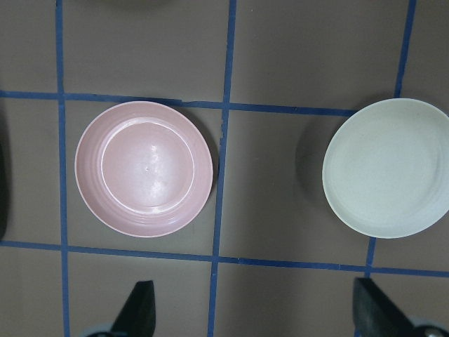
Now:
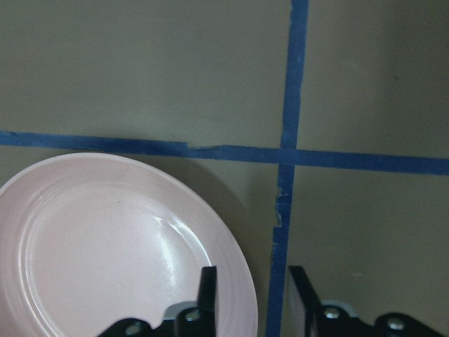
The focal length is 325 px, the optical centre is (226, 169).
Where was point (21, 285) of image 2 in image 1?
[94, 172]
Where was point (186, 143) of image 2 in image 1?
[181, 100]
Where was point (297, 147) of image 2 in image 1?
[230, 101]
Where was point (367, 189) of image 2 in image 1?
[258, 120]
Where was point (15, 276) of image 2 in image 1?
[91, 168]
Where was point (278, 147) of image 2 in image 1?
[222, 101]
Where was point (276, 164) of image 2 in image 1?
[221, 109]
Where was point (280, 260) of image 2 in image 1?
[223, 153]
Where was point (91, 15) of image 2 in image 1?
[139, 41]
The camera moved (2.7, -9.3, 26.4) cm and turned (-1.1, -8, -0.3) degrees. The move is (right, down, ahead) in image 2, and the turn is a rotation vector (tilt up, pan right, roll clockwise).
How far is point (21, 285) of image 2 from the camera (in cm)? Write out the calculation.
Match in image 1: (94, 172)
Lens distortion: small
With the camera's turn undone = (94, 172) rotated by (1.1, 8, 0.3) degrees = (144, 165)
Disparity in x = 144 − 21 = 123 px
Pixels from centre = 144 − 226 = -82 px
Depth = (focal length × move right − pixels from centre × move ahead) ÷ disparity = (325 × 2.7 − (-82) × 26.4) ÷ 123 = (877.5 − (-2164.8)) ÷ 123 = 3042.3 ÷ 123 = 24.7 cm
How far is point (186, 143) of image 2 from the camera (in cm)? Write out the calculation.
Match in image 1: (181, 100)
Lens distortion: small
With the camera's turn undone = (181, 100) rotated by (1.1, 8, 0.3) degrees = (227, 94)
Disparity in y = 94 − 143 = -49 px
Pixels from centre = 94 − 169 = -75 px
Depth = (focal length × move down − pixels from centre × move ahead) ÷ disparity = (325 × (-9.3) − (-75) × 26.4) ÷ (-49) = (-3022.5 − (-1980)) ÷ (-49) = -1042.5 ÷ (-49) = 21.3 cm
